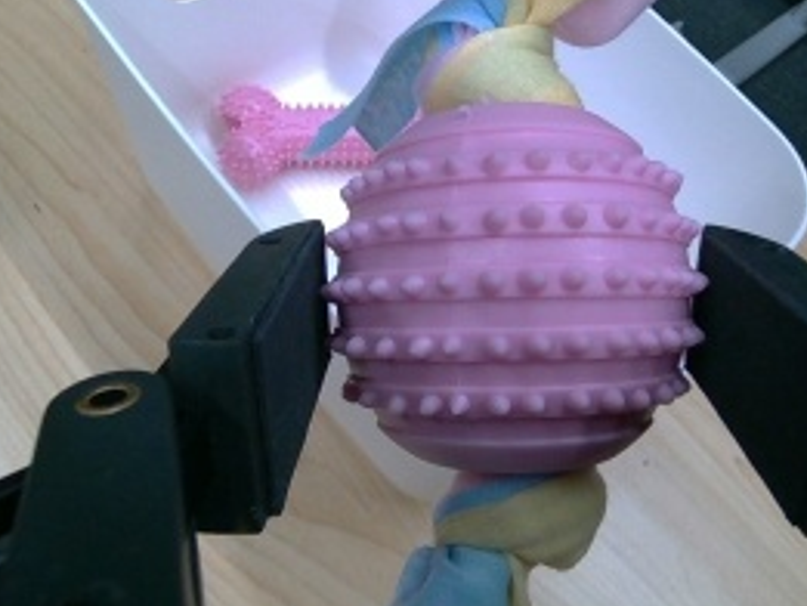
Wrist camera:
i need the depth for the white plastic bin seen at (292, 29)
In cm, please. Roughly 36.5 cm
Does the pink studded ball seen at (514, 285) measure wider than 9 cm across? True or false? False
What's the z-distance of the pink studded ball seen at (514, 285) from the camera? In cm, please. Roughly 7.8 cm
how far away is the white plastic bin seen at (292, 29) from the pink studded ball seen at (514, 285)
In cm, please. Roughly 32.7 cm
